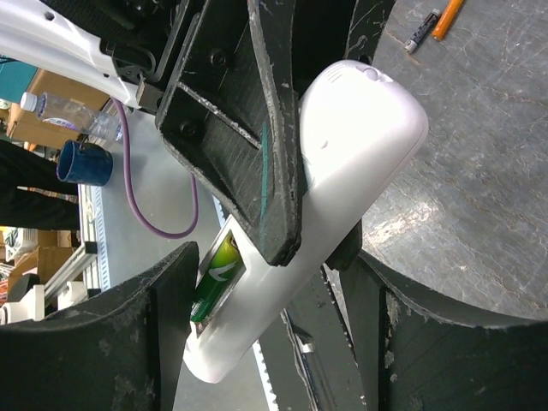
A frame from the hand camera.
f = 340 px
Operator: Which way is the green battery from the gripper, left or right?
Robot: Confirmed: left.
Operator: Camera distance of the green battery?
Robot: The green battery sits about 13.1 cm away.
